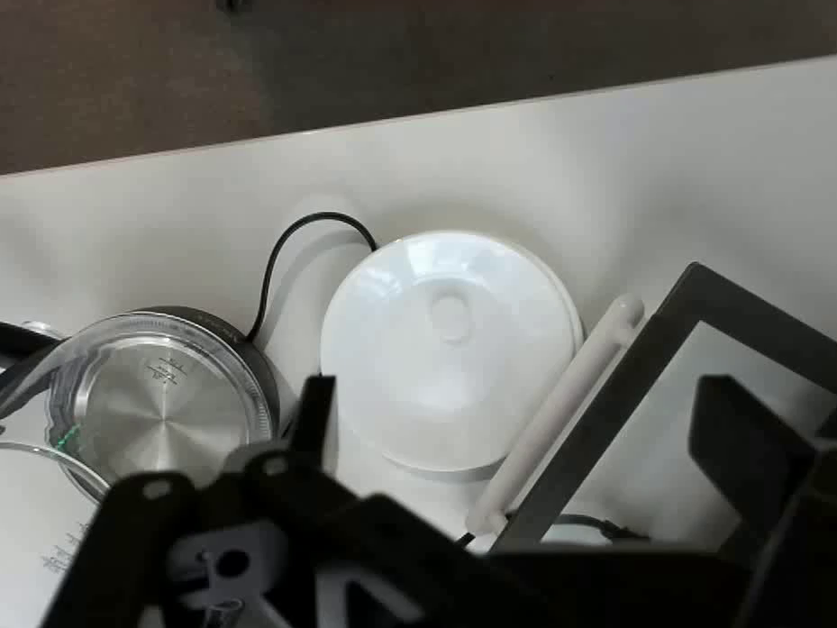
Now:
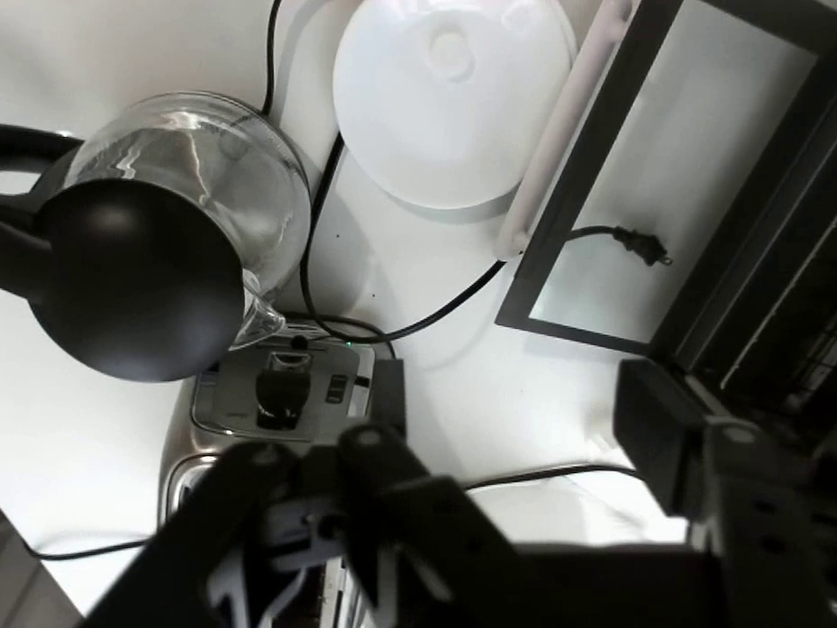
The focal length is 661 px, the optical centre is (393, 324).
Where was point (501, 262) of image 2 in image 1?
[471, 535]
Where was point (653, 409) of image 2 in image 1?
on the gripper
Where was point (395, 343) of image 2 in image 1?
hidden
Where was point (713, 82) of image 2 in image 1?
hidden
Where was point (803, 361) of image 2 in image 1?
out of view
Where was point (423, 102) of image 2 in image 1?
[414, 357]
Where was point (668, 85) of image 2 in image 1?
[677, 387]
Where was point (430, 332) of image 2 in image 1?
hidden
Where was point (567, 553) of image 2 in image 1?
on the gripper
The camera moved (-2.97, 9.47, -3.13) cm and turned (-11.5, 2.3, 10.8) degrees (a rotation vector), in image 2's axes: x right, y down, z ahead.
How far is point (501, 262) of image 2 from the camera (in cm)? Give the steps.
Same point in image 1: (471, 535)
Lens distortion: small
Corrected for the turn = (471, 535) rotated by (11.5, -2.3, -10.8) degrees = (466, 381)
Parallax in y = 381 − 262 = 119 px
Pixels from centre = 381 − 324 = 57 px
Depth = (focal length × move down − pixels from centre × move ahead) ÷ parallax = (661 × 9.47 − 57 × (-3.13)) ÷ 119 = (6259.67 − (-178.41)) ÷ 119 = 6438.08 ÷ 119 = 54.1 cm
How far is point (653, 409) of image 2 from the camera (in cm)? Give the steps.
Same point in image 1: it moves with the camera, so can't triangulate
Depth by eye ≈ 14.6 cm
